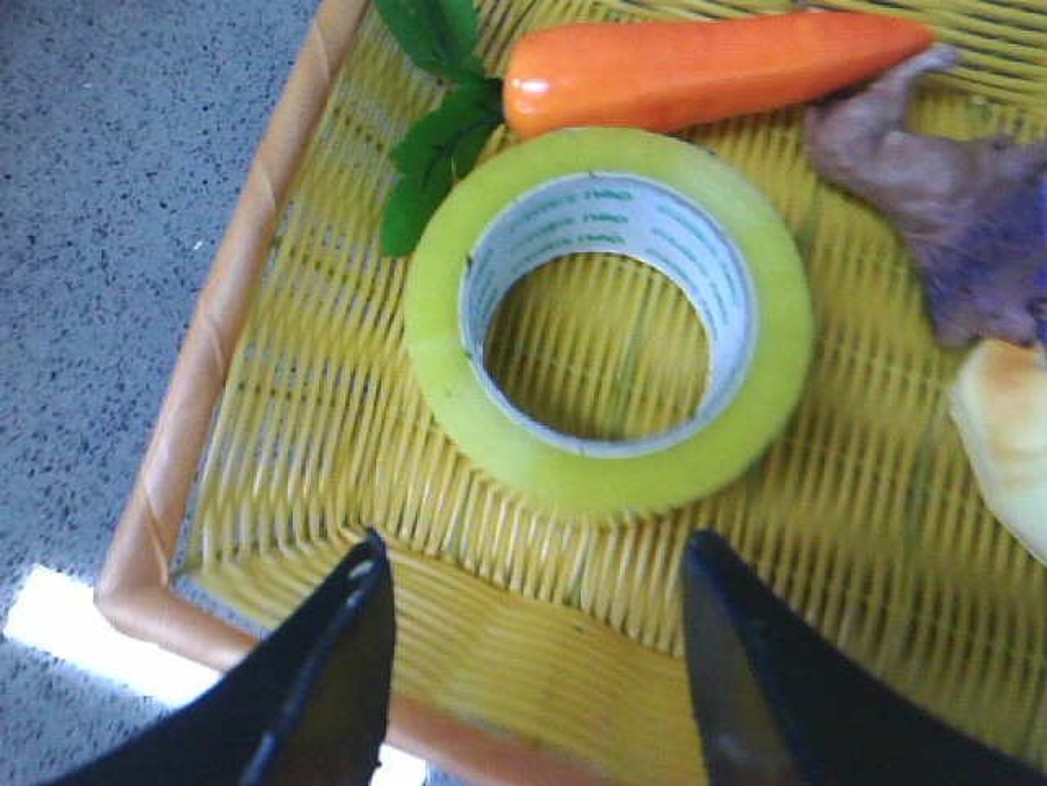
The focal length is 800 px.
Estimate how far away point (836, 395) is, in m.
0.26
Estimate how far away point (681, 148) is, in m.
0.24
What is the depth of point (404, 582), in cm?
22.8
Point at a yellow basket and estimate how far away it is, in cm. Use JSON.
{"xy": [215, 344], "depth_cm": 21.4}
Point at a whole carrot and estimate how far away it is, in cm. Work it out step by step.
Location: (704, 74)
Endpoints: (504, 84), (900, 62)
Span in pixels = √((900 - 504)² + (84 - 62)²) = 397 px
Physical span ≈ 12.9 cm
Distance from the camera = focal length × physical span / span in pixels = 800 × 12.9 / 397 = 26.0 cm
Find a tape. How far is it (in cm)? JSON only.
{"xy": [609, 320], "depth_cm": 27.6}
